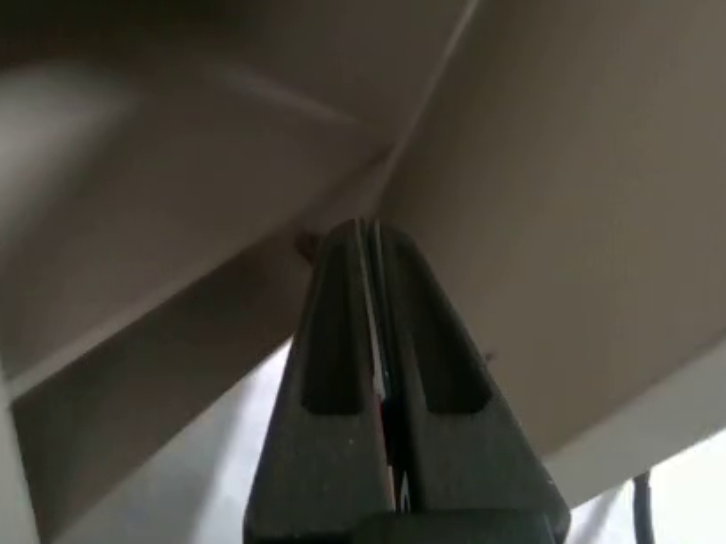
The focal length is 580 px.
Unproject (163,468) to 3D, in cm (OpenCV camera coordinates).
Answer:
(-23.8, 23.4, 67.0)

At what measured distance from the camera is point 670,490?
3.066 feet

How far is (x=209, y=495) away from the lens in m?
0.670

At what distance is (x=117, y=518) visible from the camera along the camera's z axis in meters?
0.612

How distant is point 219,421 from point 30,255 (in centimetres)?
48.3

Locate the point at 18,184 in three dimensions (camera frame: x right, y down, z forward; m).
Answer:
(-0.206, -0.052, 0.329)

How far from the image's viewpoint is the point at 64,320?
0.929ft

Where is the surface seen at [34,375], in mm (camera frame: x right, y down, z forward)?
(-156, 49, 262)

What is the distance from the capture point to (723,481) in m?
0.990

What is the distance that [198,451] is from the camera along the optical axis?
0.698 metres

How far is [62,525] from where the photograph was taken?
45.9cm

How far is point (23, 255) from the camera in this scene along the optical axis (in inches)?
11.65

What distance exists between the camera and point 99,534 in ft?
1.965
